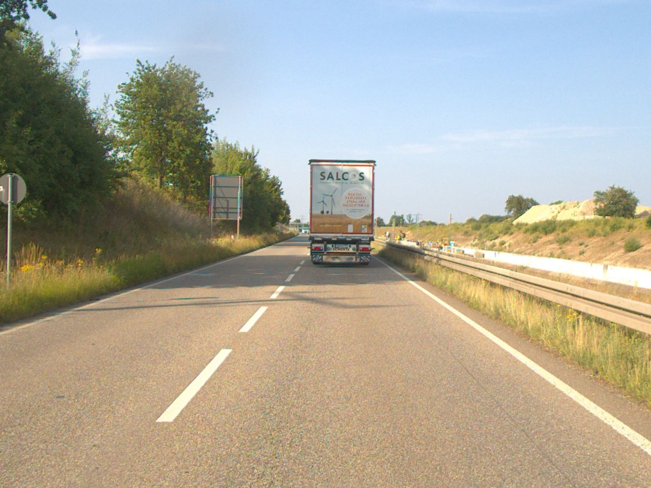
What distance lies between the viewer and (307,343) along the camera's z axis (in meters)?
11.5

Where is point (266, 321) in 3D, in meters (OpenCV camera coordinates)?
(-0.97, 1.22, 14.26)

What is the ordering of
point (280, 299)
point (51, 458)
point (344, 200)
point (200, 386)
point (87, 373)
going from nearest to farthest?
point (51, 458) < point (200, 386) < point (87, 373) < point (280, 299) < point (344, 200)

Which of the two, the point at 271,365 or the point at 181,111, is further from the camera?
the point at 181,111

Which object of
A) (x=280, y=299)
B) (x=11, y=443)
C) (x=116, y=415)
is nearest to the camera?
(x=11, y=443)

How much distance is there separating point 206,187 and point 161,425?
68598mm

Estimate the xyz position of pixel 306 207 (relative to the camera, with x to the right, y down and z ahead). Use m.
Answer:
(-0.70, -1.33, 32.85)

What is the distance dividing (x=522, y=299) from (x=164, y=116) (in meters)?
58.1

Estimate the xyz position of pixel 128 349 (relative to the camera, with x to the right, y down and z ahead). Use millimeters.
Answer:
(-2557, 1299, 11257)

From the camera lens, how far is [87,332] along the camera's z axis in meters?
13.0

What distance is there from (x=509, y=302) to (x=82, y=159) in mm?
22999

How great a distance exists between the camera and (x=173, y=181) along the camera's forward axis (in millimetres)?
74299

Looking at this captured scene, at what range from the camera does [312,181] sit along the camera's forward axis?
32.6 m

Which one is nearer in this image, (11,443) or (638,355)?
(11,443)

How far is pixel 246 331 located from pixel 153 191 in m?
54.2

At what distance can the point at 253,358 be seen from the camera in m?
10.2

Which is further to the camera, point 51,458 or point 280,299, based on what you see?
point 280,299

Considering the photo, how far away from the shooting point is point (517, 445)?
6.20m

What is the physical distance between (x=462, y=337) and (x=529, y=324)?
42.4 inches

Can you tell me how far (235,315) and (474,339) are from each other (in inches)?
195

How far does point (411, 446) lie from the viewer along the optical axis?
6.09 meters

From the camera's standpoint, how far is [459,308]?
16.6m

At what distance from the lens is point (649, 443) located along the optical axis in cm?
618
